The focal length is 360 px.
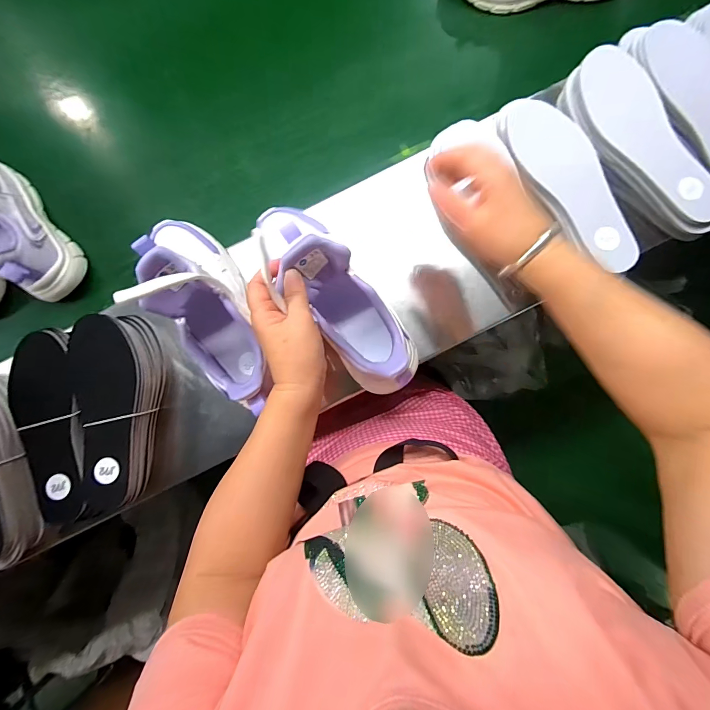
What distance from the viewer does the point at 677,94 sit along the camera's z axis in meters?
0.40

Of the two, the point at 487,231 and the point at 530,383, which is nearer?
the point at 487,231

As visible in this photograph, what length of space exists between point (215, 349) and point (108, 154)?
0.35 meters

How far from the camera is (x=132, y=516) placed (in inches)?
36.91

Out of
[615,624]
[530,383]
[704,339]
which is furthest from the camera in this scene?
[530,383]

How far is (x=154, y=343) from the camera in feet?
1.44

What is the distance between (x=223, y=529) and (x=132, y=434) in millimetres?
177

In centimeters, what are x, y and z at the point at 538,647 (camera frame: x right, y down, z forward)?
(8.9, 14.1, 17.3)

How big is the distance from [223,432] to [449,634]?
347 millimetres

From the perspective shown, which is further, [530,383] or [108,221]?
[530,383]

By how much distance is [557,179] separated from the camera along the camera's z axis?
0.42 m

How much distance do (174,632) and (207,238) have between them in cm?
37.1

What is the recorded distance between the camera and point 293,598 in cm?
21.8

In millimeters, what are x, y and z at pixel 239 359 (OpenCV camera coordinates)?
(-134, 5, 417)

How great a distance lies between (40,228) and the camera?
43.7 cm

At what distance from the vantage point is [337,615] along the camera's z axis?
0.21 m

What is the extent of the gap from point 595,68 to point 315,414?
47.6cm

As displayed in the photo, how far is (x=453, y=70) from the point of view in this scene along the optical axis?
49.5cm

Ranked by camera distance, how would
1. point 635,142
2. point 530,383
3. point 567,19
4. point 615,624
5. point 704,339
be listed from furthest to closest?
point 530,383 > point 567,19 > point 635,142 > point 704,339 > point 615,624

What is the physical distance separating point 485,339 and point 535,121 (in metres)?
0.71

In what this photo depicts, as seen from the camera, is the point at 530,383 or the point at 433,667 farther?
the point at 530,383

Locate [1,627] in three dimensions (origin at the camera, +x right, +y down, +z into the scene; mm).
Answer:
(-894, 689, 907)

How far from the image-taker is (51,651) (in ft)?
3.31
